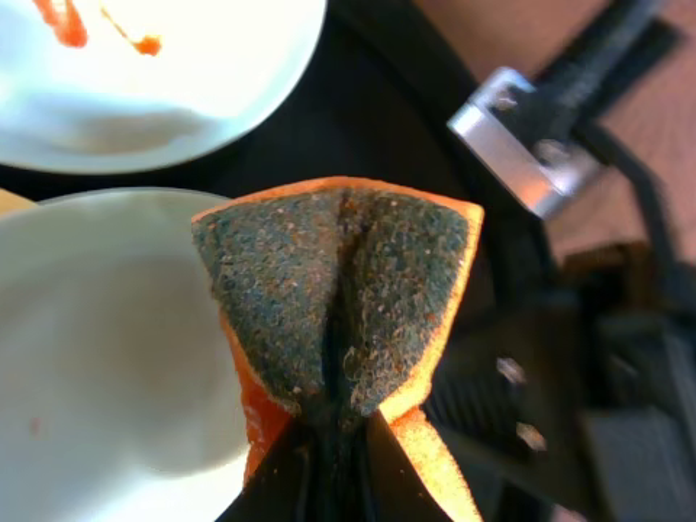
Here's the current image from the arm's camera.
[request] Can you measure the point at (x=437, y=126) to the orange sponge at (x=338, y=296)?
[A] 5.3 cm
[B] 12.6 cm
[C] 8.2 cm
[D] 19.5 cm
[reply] D
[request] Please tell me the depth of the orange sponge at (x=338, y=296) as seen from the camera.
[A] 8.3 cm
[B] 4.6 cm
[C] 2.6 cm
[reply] A
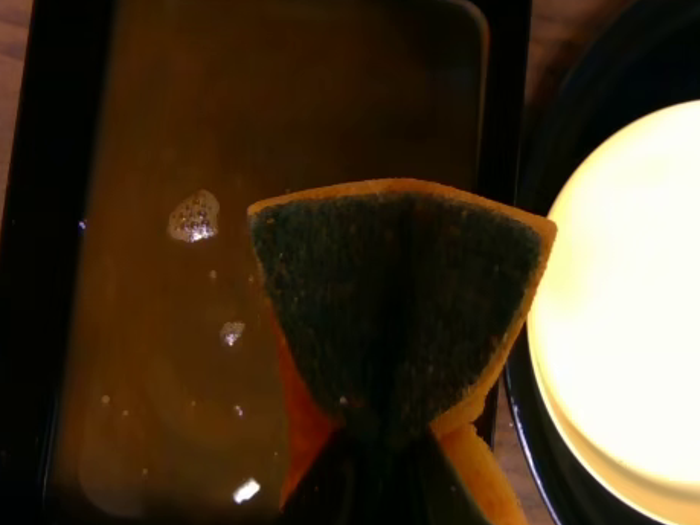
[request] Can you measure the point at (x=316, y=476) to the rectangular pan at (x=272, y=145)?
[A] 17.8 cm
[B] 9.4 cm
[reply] A
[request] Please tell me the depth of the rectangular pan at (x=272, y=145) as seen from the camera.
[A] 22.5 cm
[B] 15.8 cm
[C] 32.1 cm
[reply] A
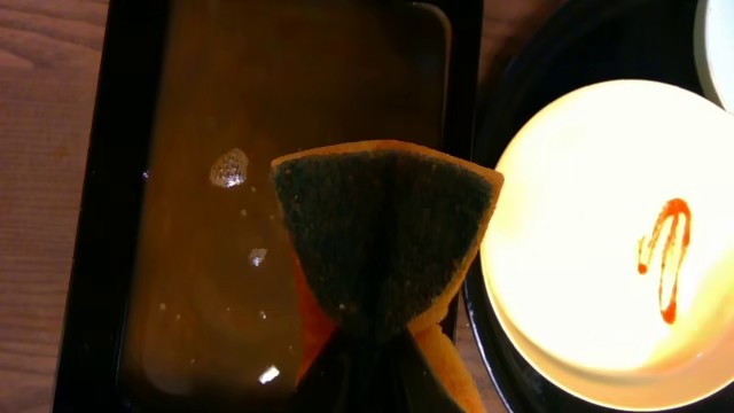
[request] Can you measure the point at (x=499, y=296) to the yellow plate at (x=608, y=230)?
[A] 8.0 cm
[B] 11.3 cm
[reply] A
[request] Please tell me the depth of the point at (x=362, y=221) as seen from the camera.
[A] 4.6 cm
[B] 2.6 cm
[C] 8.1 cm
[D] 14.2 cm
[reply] C
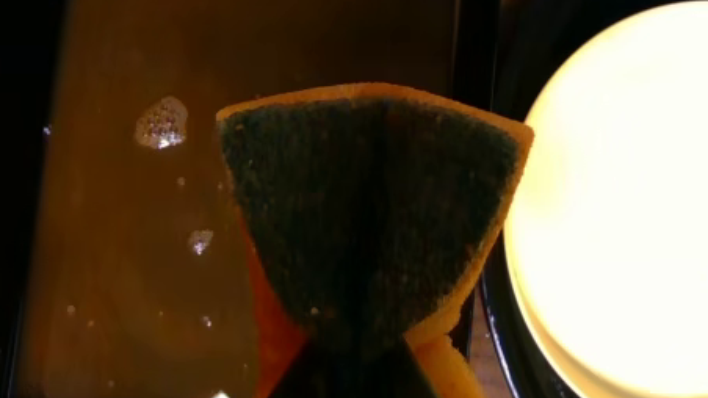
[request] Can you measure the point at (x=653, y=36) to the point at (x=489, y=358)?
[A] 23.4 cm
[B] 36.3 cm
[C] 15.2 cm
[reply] C
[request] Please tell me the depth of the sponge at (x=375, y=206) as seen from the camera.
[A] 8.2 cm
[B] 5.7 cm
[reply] A
